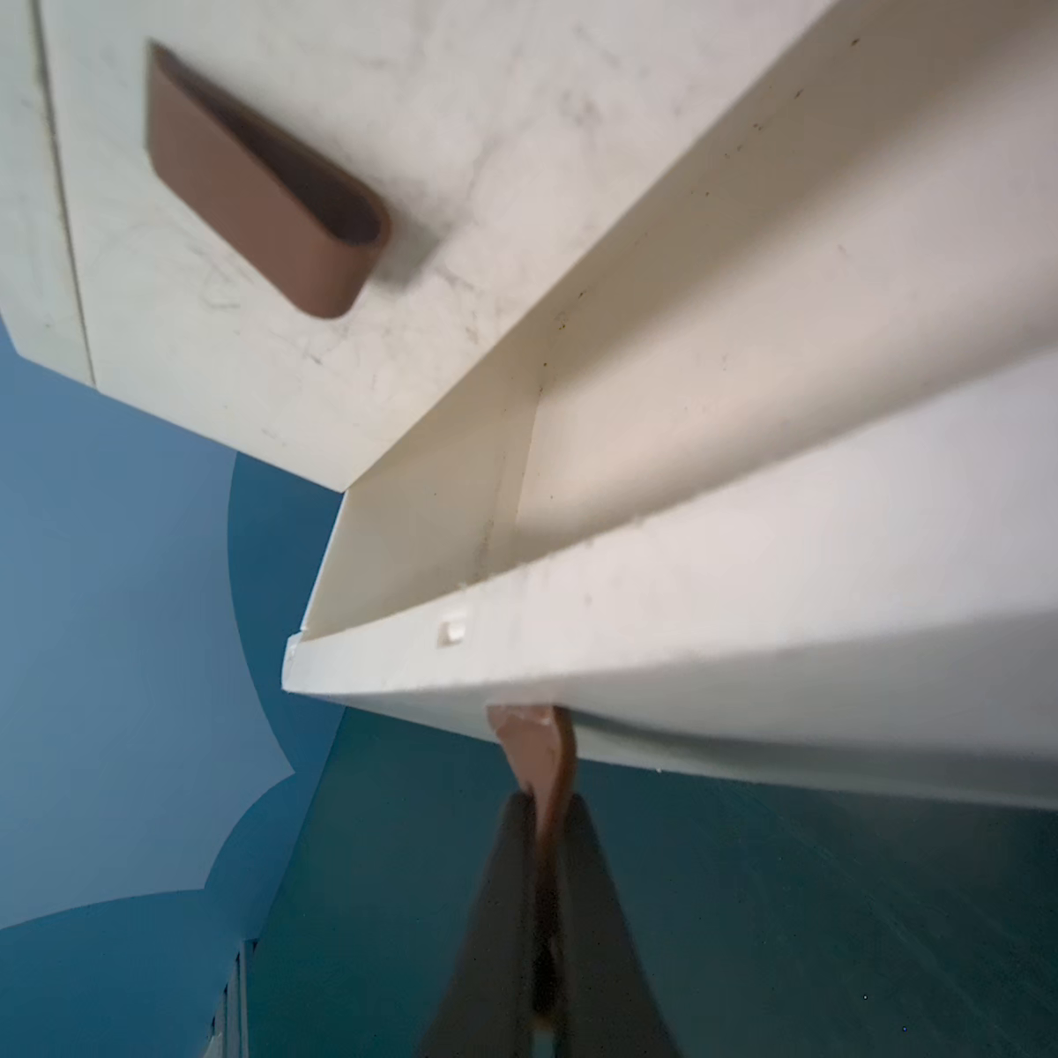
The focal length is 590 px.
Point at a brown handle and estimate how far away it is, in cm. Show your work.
Pixel: (278, 200)
Edges: (214, 229), (281, 130)
Size in pixels = sqrt((281 - 214)^2 + (229 - 130)^2) = 120 px
Actual size ≈ 1.7 cm
Depth = focal length * actual size / size in pixels = 590 * 1.7 / 120 = 8.4 cm
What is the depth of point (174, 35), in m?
0.076
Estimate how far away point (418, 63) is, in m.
0.073
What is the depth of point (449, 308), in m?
0.111
